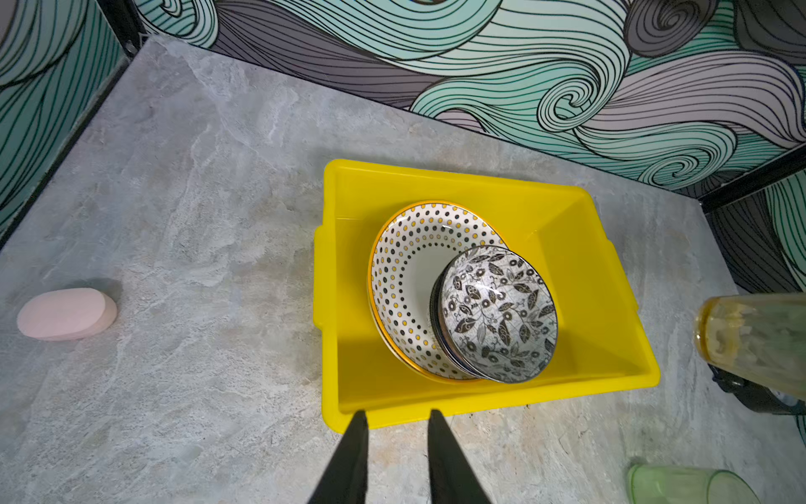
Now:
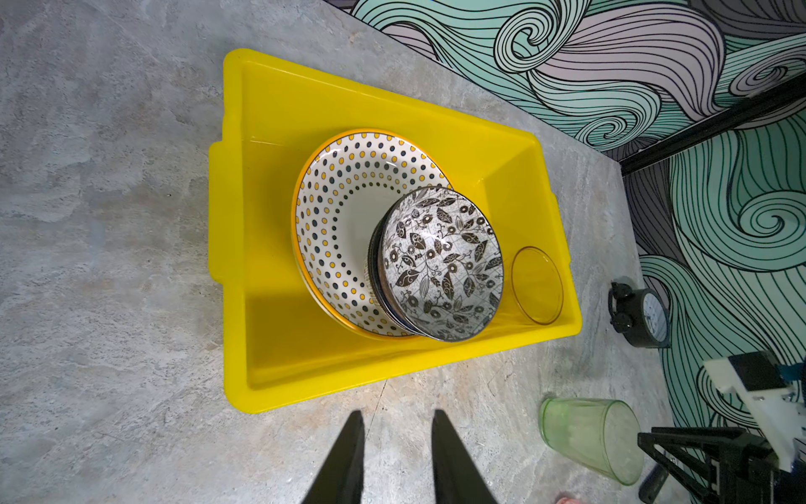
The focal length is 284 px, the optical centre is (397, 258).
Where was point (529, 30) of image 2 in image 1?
[570, 96]
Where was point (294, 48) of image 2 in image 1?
[367, 144]
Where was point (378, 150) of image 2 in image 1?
[435, 216]
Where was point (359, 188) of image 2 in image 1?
[420, 249]
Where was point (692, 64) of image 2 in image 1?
[764, 96]
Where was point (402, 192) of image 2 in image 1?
[458, 250]
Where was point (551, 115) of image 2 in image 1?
[606, 162]
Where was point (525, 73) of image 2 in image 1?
[572, 130]
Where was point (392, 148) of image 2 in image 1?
[447, 213]
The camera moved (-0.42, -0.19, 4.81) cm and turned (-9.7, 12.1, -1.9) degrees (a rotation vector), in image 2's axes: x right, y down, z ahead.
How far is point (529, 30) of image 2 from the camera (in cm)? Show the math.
In image 1: (570, 96)
Lens distortion: small, but non-square pixels can throw off triangulation
Depth ~ 46.0 cm
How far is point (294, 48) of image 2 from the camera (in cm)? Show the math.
In image 1: (367, 144)
Lens distortion: small, but non-square pixels can throw off triangulation
Depth ~ 35.1 cm
